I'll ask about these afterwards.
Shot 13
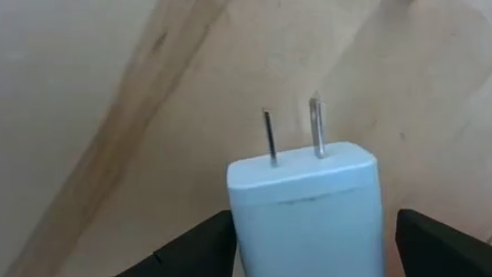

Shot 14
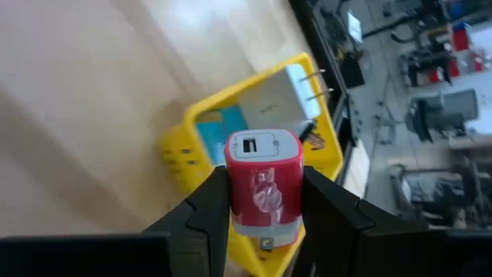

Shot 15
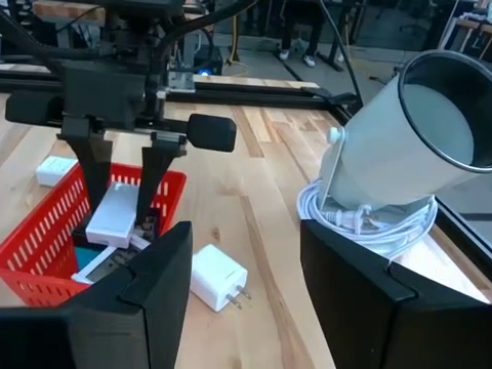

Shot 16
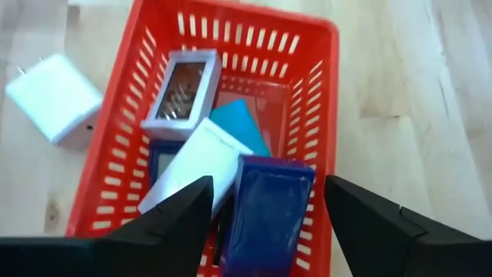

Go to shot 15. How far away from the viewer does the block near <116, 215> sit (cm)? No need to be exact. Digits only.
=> 28
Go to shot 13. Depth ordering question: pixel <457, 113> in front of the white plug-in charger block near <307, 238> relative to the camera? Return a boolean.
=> false
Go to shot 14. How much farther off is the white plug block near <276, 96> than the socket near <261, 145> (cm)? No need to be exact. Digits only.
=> 7
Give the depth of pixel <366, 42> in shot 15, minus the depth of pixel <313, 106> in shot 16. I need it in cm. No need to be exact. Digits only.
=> 432
